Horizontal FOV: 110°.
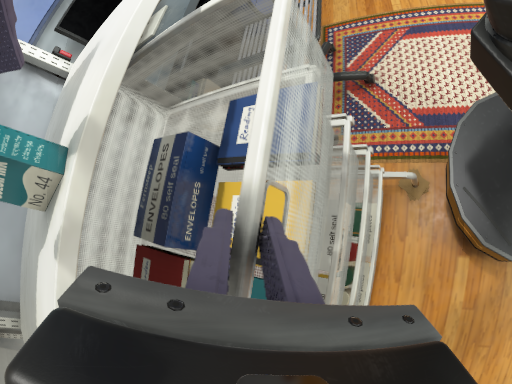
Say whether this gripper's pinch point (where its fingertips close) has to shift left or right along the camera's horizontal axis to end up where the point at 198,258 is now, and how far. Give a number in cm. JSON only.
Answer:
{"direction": "left", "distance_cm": 1.7}

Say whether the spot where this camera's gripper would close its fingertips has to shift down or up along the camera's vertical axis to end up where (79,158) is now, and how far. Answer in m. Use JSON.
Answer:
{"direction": "up", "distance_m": 0.051}

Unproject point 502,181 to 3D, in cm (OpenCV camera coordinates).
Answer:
(77.4, -3.3, 58.3)

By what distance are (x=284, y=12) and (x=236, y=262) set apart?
0.653ft

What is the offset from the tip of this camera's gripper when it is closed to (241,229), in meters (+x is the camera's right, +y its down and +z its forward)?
(-0.002, -0.003, -0.023)

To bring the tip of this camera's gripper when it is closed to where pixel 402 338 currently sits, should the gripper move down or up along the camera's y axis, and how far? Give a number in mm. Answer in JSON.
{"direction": "down", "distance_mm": 16}

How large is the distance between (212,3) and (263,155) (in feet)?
0.781

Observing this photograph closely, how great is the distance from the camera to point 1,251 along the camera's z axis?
39.0 cm

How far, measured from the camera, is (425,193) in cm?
95.1

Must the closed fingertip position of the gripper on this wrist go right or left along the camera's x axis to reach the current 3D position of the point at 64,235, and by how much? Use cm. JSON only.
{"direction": "left", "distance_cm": 13.8}

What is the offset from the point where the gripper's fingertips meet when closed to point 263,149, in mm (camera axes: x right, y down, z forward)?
(12, -53, -16)

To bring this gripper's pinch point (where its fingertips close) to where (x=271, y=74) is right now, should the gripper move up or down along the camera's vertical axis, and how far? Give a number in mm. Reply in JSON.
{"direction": "up", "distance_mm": 109}

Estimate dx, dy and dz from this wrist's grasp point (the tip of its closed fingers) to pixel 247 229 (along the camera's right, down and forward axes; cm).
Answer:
(0.2, -0.3, -2.5)

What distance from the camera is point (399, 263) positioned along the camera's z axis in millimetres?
957

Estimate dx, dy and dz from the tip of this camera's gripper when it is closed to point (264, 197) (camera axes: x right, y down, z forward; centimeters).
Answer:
(1.3, -2.2, 0.2)

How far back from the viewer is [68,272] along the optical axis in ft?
0.541

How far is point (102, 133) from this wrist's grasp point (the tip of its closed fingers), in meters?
0.139

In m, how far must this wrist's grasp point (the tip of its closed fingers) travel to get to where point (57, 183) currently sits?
0.174

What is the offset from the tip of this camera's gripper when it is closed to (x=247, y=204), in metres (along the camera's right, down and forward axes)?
(0.002, -0.018, -0.022)
